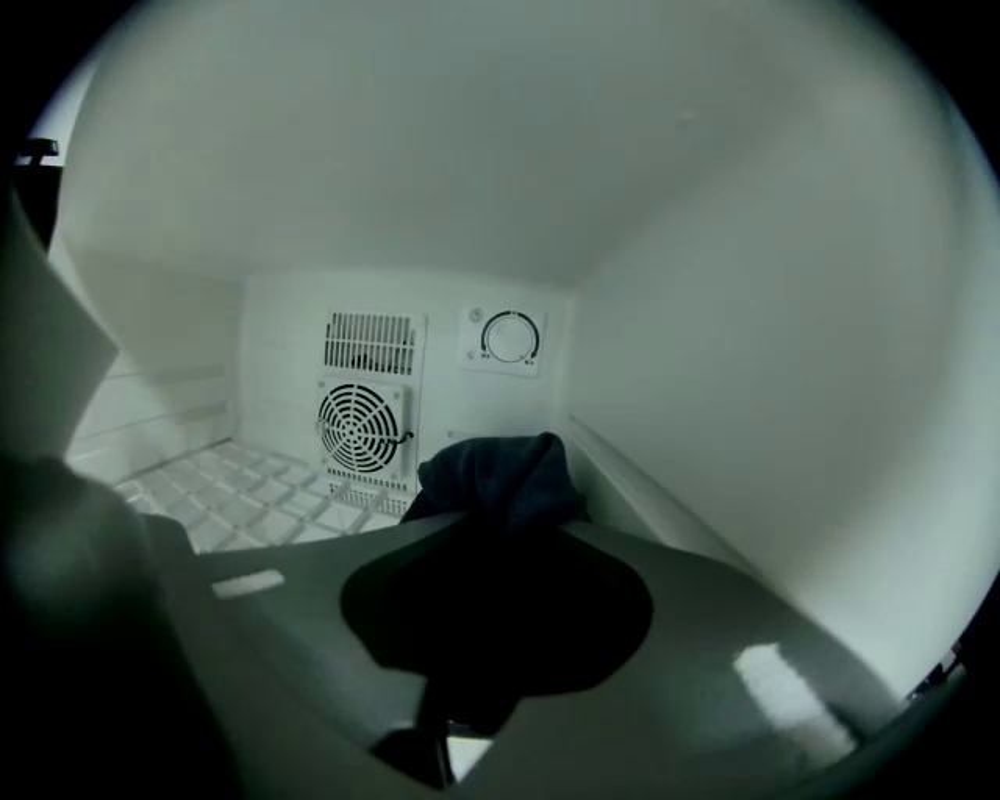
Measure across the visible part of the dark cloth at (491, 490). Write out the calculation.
Actual size ≈ 4.1 cm
Opposite edges: (487, 438), (494, 528)
Apparent size = √((494 − 487)² + (528 − 438)²) = 90 px
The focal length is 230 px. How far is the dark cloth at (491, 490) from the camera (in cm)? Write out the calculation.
Distance from the camera = focal length × actual size / apparent size = 230 × 4.1 / 90 = 10.5 cm
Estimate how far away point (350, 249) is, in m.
0.134
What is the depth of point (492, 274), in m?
0.166
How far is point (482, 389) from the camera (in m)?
0.190
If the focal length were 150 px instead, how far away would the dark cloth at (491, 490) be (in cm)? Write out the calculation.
Distance from the camera = focal length × actual size / apparent size = 150 × 4.1 / 90 = 6.8 cm
